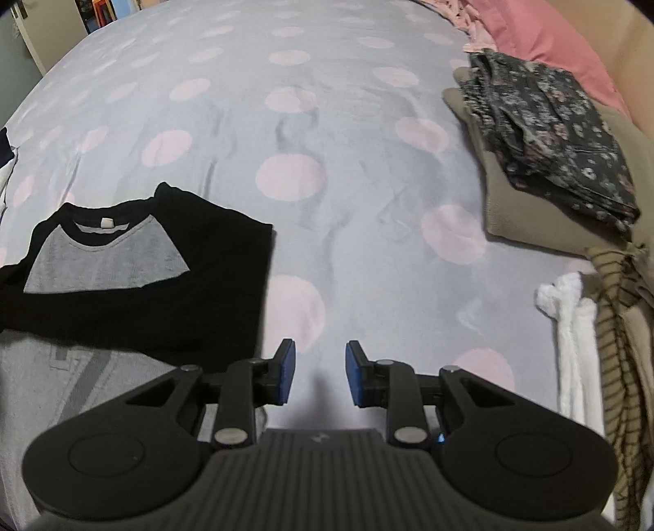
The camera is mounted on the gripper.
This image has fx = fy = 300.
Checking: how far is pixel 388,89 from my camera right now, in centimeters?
around 38.0 centimeters
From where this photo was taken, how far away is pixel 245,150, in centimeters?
around 32.7 centimeters
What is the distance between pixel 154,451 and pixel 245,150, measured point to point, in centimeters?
around 33.6 centimeters
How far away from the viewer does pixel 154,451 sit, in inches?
around 1.9 inches
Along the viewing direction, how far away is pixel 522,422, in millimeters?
around 53 millimeters
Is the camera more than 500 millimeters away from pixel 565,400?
no
